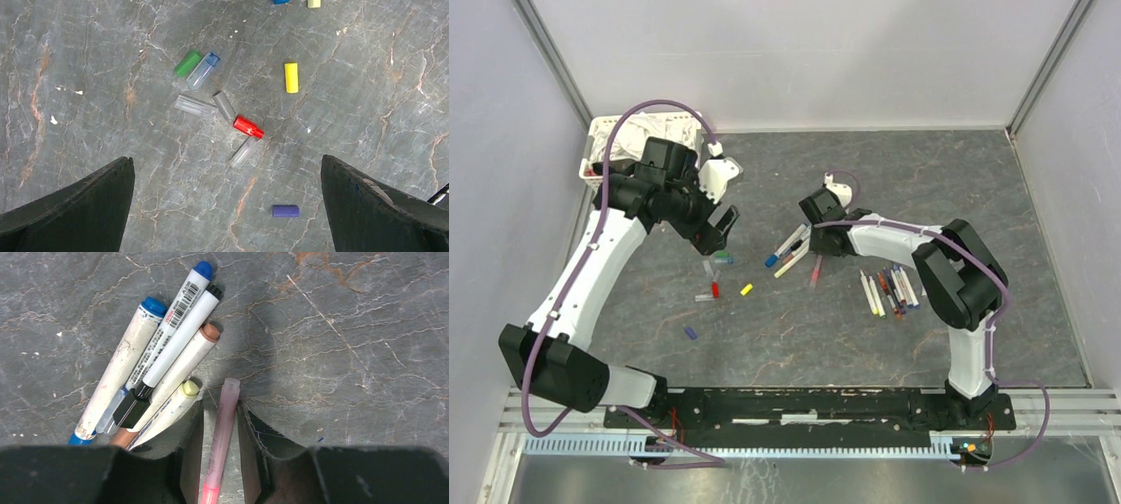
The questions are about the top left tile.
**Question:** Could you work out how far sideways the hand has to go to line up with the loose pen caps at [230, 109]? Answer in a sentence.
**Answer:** I'd say 3 millimetres right.

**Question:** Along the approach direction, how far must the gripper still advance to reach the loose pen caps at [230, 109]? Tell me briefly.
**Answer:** Estimated 148 millimetres.

